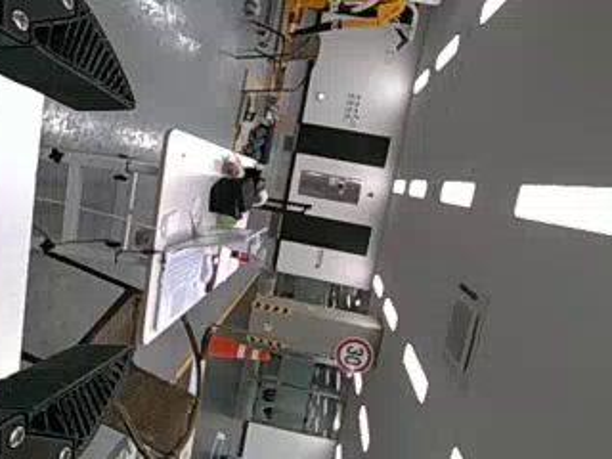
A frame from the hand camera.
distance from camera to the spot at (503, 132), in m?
about 4.135 m
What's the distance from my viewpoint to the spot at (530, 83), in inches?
about 148.0 in
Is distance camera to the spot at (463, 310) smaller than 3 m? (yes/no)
no
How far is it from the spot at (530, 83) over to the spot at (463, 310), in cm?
about 221.5 cm
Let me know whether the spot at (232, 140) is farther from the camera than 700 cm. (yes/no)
no
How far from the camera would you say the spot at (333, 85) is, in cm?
about 937.3 cm
